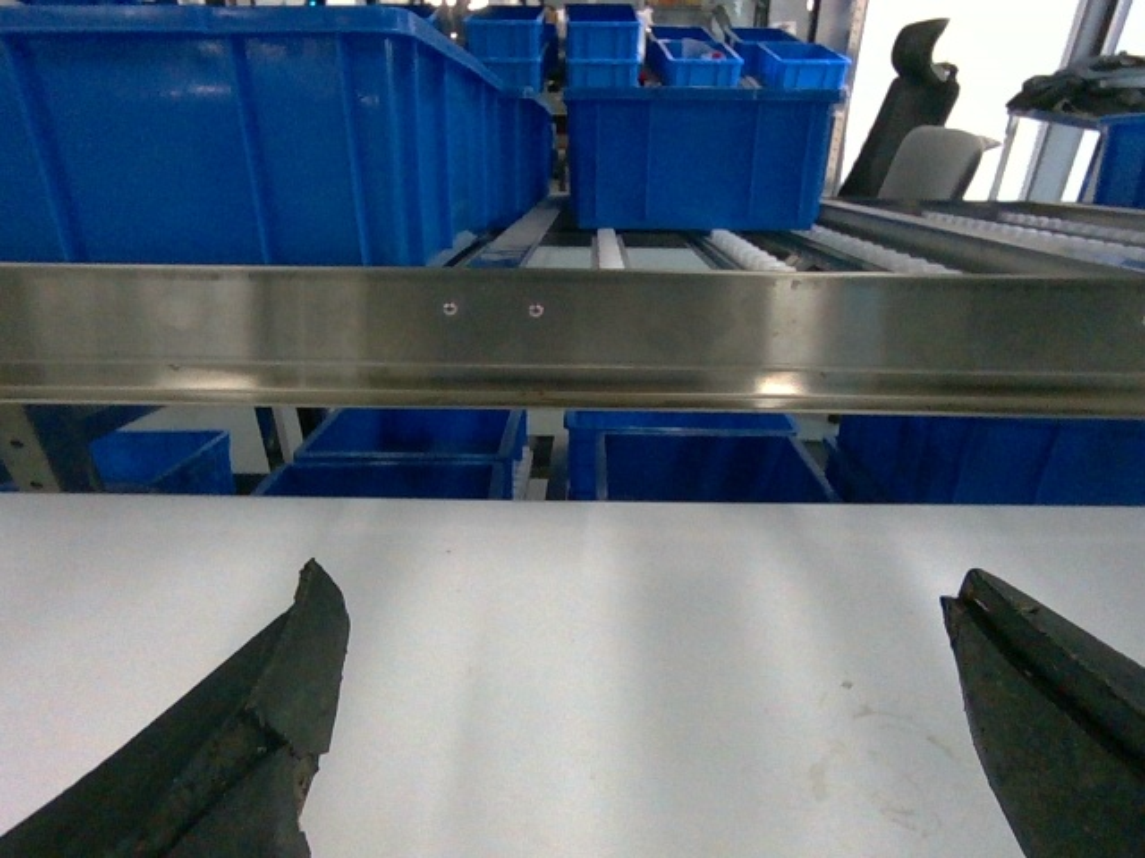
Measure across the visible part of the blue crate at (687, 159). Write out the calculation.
True size ≈ 32.5 cm
Opposite edges: (569, 159), (825, 159)
Size in the image = 825 − 569 = 256 px
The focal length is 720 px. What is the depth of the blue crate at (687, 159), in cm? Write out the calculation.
Depth = focal length × true size / size in the image = 720 × 32.5 / 256 = 91.4 cm
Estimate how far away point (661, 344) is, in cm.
50.2
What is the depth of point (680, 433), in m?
1.23
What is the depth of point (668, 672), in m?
0.42
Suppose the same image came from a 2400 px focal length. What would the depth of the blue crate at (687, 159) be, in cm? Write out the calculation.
Depth = focal length × true size / size in the image = 2400 × 32.5 / 256 = 304.7 cm
